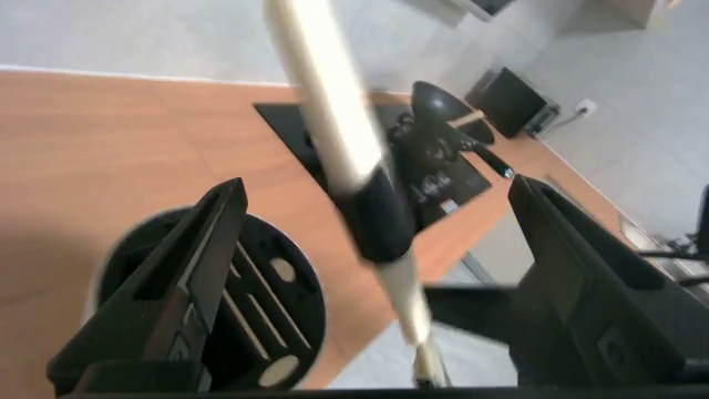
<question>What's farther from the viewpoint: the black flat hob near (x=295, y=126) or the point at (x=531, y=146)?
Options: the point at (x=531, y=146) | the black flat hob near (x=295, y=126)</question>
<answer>the point at (x=531, y=146)</answer>
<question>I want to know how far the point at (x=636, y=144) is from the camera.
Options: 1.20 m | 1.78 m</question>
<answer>1.78 m</answer>
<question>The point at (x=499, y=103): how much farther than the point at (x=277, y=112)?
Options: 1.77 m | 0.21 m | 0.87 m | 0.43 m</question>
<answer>0.87 m</answer>
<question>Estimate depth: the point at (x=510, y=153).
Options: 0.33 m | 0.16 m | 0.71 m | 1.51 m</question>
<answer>1.51 m</answer>
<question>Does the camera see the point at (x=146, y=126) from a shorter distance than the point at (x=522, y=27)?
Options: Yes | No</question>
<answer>Yes</answer>
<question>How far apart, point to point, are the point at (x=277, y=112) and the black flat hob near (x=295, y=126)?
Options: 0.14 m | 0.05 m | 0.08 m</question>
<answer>0.05 m</answer>
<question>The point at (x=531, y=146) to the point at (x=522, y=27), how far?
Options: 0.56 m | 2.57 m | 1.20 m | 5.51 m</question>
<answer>0.56 m</answer>
